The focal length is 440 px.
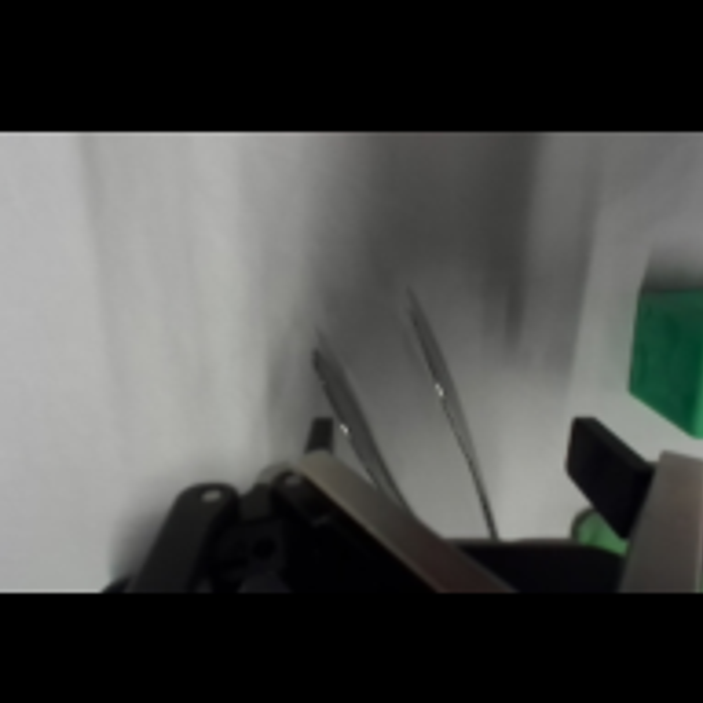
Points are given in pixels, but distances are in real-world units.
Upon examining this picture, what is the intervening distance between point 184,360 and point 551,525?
0.760ft

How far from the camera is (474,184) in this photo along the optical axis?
0.211 metres

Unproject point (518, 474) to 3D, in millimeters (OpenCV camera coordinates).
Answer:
(96, 71, 249)

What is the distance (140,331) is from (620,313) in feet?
0.819

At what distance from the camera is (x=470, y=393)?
23.8 cm

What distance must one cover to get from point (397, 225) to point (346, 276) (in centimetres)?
3.5

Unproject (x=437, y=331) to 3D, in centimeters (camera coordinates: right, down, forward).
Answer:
(4.5, -1.0, 23.0)

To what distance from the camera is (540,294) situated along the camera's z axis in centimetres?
22.2

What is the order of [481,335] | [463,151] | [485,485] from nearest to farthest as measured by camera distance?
[463,151]
[481,335]
[485,485]

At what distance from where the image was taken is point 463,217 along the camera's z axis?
0.706ft

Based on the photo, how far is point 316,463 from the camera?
10.7 centimetres

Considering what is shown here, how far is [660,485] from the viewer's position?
9.3cm

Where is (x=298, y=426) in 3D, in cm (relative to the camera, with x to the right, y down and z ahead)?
(-3.0, 4.3, 24.9)

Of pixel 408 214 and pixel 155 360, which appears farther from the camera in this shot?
pixel 155 360

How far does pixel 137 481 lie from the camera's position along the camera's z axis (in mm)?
265

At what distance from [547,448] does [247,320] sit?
0.180 m

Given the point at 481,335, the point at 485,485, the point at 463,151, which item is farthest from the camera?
the point at 485,485

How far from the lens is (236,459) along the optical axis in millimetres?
257

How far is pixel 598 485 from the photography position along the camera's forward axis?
0.412ft

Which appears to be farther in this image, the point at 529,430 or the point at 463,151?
the point at 529,430

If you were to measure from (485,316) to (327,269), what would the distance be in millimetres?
84

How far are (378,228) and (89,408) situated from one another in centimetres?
18.9
